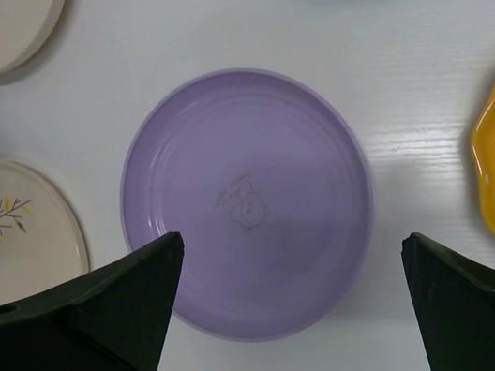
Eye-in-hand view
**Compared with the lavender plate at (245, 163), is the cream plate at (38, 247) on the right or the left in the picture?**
left

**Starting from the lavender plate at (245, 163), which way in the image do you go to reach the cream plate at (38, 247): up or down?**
down

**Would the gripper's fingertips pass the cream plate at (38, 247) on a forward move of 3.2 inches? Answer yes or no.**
no

